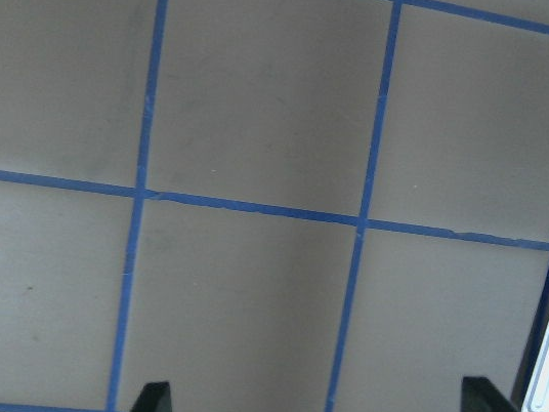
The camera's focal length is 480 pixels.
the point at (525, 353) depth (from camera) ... 56.3 cm.
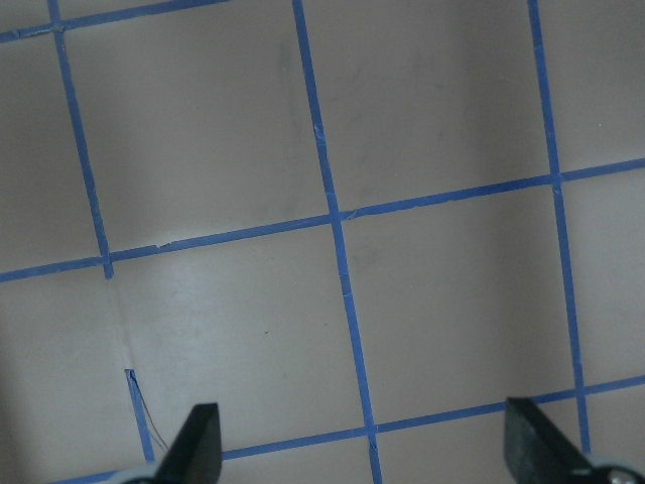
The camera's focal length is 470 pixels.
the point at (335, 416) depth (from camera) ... 52.1 cm.
